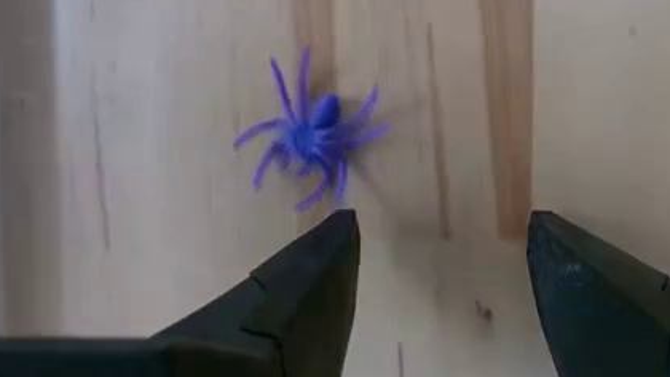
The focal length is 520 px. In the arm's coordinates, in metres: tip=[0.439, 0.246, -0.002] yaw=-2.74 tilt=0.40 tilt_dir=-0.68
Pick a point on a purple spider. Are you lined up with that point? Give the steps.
Purple spider: at (319, 138)
Where the gripper would land: (450, 237)
Gap right in the picture ≈ -0.028 m
Gap up in the picture ≈ 0.022 m
Picture right, in the arm's axes = (cos(yaw), sin(yaw)) = (cos(-2.74), sin(-2.74)) = (-0.920, -0.391)
Picture up, in the arm's axes = (-sin(yaw), cos(yaw)) = (0.391, -0.920)
Move = gap right × picture right + gap up × picture up = -0.028 × (-0.920, -0.391) + 0.022 × (0.391, -0.920) = (0.034, -0.009) m
New position = tip + move = (0.439, 0.246) + (0.034, -0.009) = (0.473, 0.237) m
Distance to move = √(0.034² + (-0.009)²) = 0.035 m
Lined up (within 0.02 m)? 0.035 ≥ 0.02, so no
